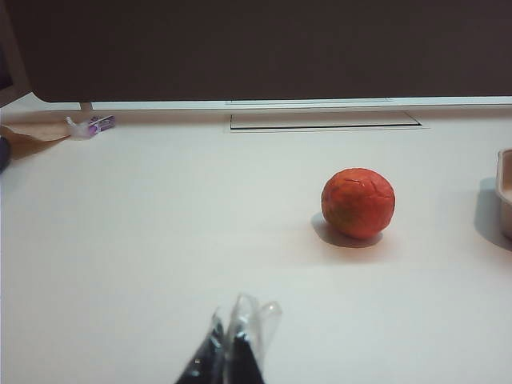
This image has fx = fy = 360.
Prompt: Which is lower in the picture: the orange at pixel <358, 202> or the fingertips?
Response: the fingertips

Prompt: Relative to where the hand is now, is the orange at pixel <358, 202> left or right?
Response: right

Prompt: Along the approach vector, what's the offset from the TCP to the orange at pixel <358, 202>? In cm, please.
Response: 24.2 cm

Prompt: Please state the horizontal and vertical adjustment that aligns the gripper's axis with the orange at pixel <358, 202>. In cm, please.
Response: 10.0 cm right, then 10.1 cm down

